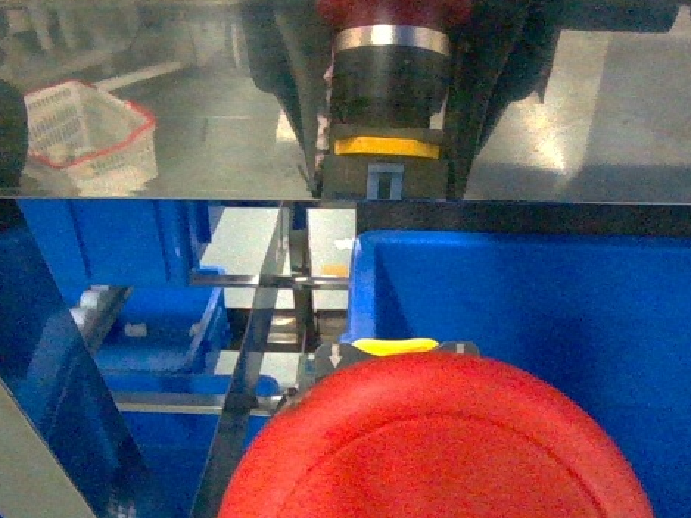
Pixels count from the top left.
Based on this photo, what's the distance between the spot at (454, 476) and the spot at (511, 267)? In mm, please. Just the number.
406
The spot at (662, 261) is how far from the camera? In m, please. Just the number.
0.442
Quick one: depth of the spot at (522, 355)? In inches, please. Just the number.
19.7
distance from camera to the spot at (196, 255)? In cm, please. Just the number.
73.7
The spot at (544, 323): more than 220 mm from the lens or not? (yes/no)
Yes
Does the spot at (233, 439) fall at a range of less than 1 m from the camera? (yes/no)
Yes
